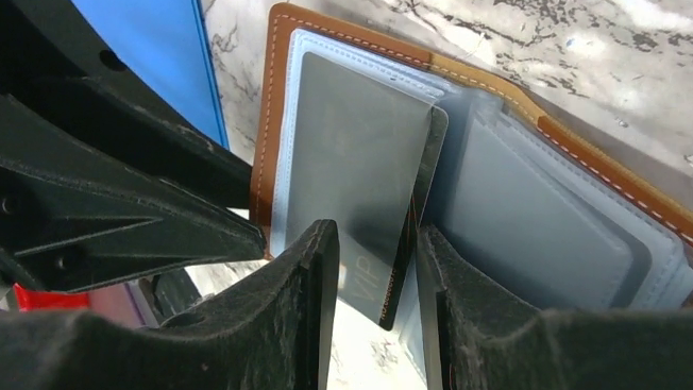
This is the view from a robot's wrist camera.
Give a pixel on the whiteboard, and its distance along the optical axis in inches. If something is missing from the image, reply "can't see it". can't see it
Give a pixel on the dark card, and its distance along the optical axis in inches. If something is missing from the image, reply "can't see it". column 364, row 158, 5.7 inches
